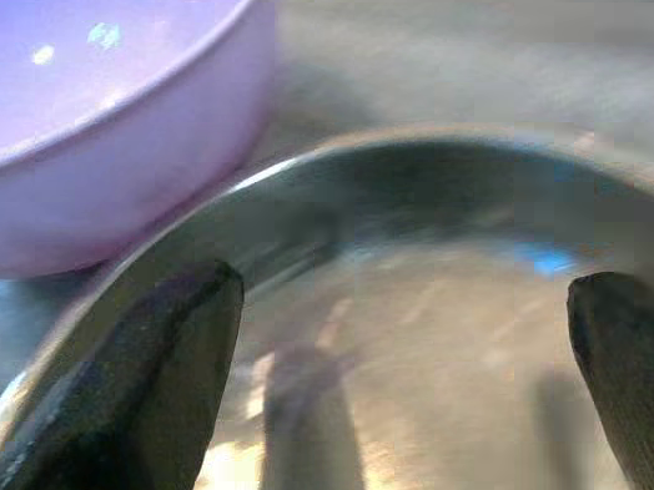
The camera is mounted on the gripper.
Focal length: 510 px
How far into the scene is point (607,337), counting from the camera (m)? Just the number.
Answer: 0.081
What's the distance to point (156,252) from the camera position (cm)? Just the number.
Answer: 12.5
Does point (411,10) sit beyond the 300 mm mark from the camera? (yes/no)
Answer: No.
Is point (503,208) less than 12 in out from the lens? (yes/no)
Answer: Yes.
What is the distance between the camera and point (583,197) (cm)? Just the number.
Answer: 12.2
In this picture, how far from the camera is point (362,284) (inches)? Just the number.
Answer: 5.2
